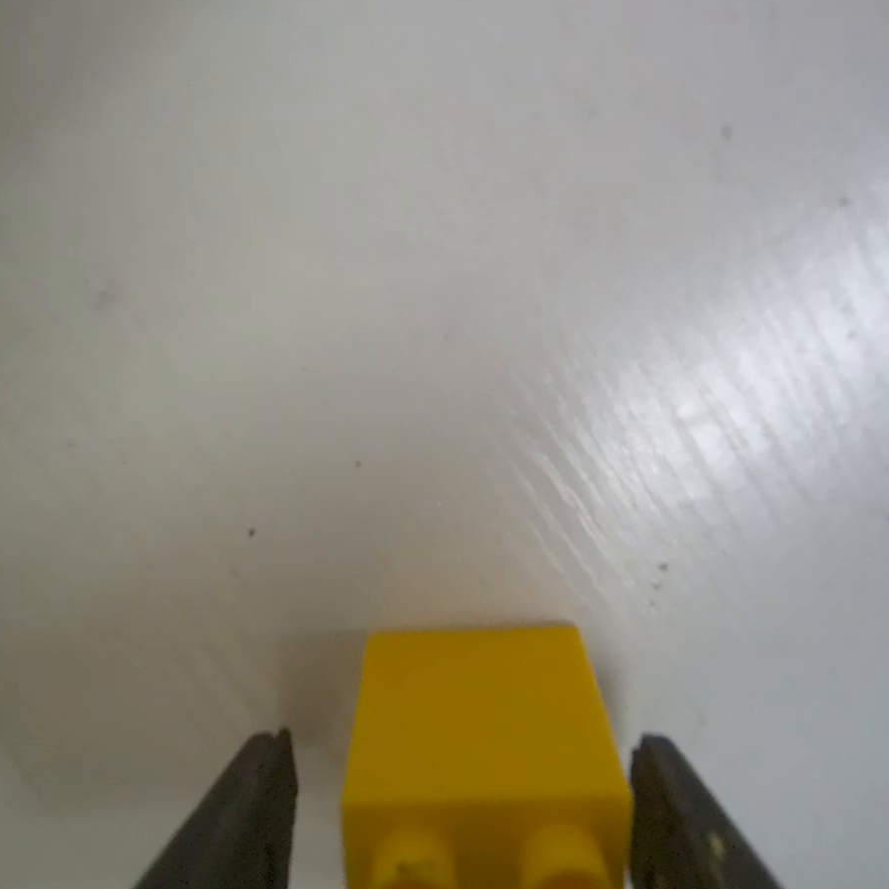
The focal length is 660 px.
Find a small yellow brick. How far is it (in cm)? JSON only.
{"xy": [486, 786], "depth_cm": 7.2}
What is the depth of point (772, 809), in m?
0.108
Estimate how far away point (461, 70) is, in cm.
7.7
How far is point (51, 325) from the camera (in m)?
0.084
